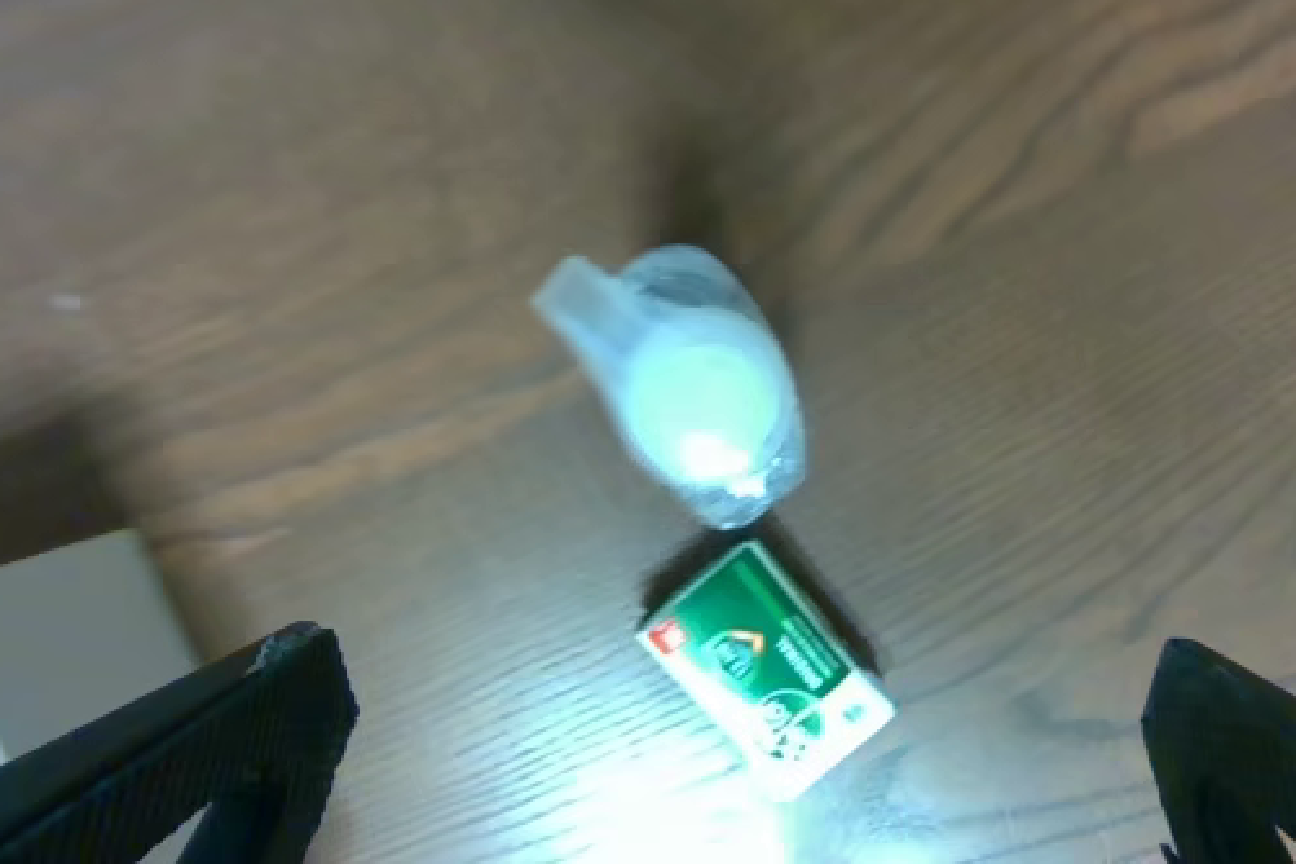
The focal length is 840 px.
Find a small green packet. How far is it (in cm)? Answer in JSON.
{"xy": [738, 640], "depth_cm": 30.7}
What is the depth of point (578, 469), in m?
0.331
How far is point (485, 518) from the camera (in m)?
0.331
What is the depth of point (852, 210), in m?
0.329
